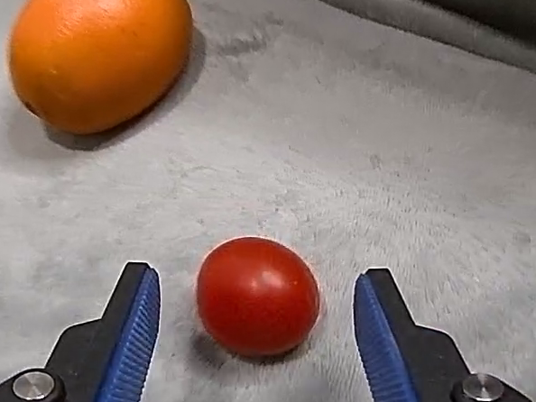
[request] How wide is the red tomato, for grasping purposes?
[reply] 0.031 meters
